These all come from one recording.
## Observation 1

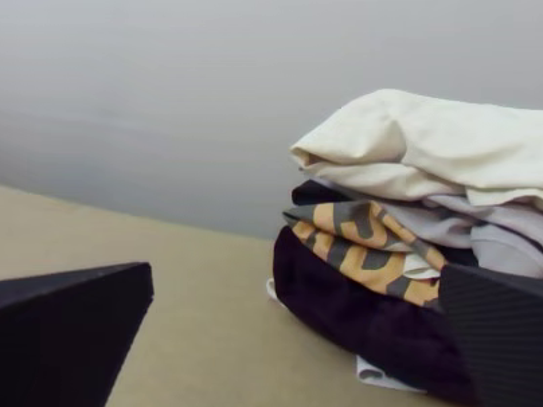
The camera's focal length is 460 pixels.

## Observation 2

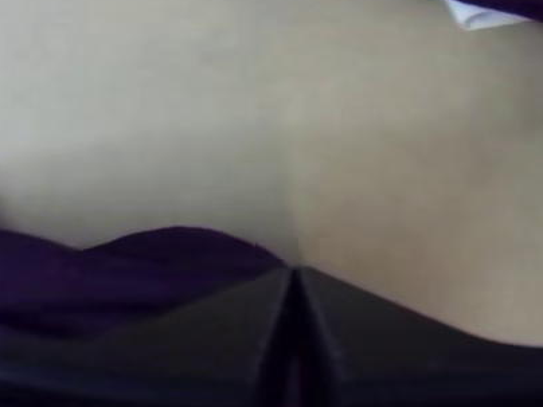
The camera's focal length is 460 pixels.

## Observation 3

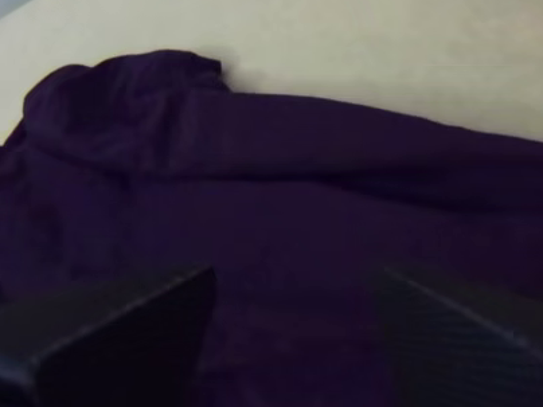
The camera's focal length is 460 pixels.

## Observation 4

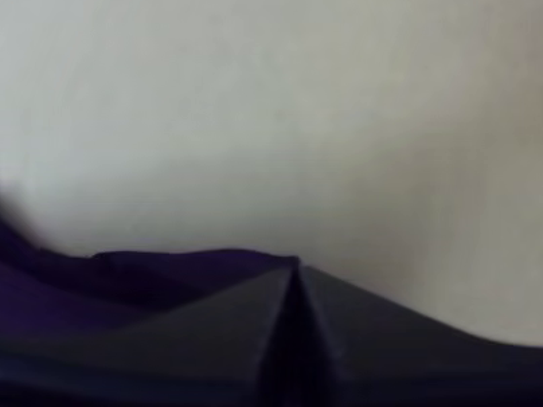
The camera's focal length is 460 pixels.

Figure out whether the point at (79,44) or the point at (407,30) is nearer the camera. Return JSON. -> {"value": "point at (407,30)"}
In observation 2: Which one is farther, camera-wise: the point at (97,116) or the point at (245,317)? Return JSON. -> {"value": "point at (97,116)"}
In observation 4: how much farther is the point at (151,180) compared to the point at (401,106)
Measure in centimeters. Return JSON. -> {"value_cm": 3.1}
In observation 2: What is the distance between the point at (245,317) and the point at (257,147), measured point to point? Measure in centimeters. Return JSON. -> {"value_cm": 16.0}
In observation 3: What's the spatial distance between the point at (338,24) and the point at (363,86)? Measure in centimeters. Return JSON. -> {"value_cm": 5.6}
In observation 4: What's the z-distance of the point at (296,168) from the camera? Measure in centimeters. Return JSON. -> {"value_cm": 20.2}
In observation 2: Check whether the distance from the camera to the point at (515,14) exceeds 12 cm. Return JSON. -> {"value": true}
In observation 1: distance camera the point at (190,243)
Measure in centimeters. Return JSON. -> {"value_cm": 54.0}
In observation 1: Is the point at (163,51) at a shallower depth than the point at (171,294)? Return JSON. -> {"value": false}
